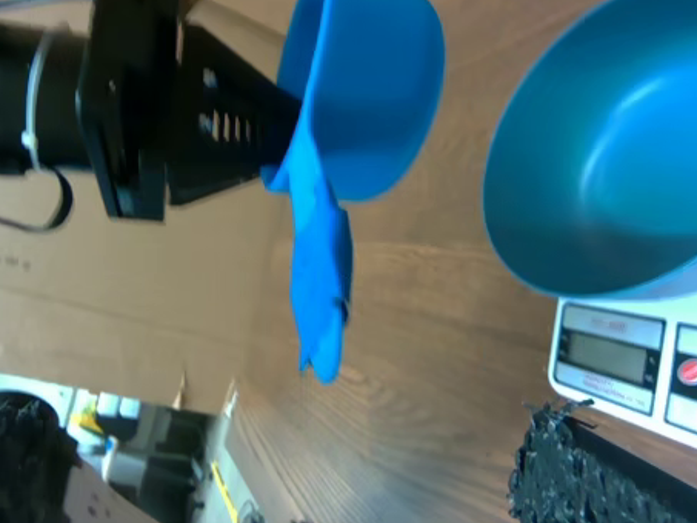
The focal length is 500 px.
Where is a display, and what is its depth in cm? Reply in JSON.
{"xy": [608, 356], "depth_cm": 30.4}
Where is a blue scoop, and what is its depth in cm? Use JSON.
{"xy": [362, 53], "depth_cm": 15.4}
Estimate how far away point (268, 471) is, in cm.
73.9
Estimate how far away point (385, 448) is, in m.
0.505
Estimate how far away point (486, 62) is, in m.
0.530
